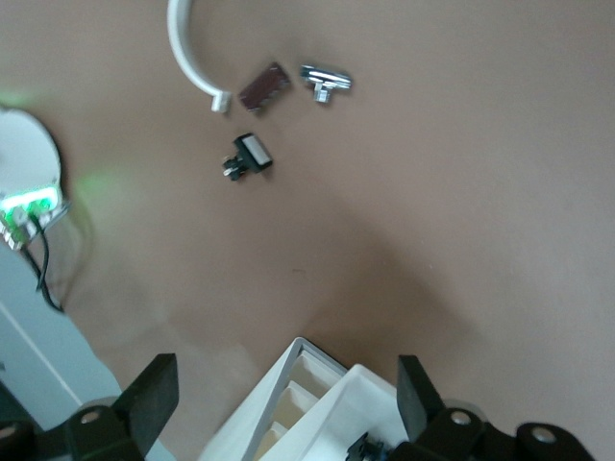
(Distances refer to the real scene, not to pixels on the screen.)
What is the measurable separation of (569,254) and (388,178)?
0.23 m

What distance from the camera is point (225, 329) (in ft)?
2.07

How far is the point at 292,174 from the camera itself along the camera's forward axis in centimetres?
50.0

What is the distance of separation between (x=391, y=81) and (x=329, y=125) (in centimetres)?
8.9

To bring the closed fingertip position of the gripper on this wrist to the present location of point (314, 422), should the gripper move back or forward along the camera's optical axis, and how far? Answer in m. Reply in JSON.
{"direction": "forward", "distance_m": 0.145}

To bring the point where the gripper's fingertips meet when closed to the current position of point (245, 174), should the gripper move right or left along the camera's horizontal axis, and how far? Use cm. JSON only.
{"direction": "left", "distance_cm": 8.0}

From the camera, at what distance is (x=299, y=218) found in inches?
20.44

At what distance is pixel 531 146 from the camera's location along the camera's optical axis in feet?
1.34

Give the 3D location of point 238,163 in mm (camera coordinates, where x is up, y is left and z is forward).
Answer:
(94, 96, 496)

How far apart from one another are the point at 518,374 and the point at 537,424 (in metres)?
0.48

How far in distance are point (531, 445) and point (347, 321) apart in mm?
468

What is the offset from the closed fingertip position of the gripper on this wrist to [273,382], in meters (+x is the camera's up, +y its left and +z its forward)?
(-0.138, 0.040, 0.339)

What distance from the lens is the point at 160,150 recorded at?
545mm

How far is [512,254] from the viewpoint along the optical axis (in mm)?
454

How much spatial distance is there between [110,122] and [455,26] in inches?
19.09

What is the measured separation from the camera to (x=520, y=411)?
0.53 meters

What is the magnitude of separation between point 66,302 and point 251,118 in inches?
21.59

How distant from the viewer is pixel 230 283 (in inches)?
23.33

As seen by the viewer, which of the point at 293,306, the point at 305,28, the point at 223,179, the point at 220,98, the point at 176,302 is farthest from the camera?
the point at 176,302

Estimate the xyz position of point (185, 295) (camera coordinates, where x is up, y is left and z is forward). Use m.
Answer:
(-0.103, 0.211, 0.629)

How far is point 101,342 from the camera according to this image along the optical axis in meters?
0.74

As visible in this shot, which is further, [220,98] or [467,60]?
[220,98]

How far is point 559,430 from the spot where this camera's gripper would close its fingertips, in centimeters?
10.2

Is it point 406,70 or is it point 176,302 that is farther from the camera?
point 176,302

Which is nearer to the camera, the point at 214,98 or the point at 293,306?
the point at 214,98

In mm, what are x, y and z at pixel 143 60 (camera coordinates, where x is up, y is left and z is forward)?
(237, 228, 504)

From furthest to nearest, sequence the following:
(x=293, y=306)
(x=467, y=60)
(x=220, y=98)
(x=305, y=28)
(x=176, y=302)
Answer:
(x=176, y=302)
(x=293, y=306)
(x=220, y=98)
(x=305, y=28)
(x=467, y=60)
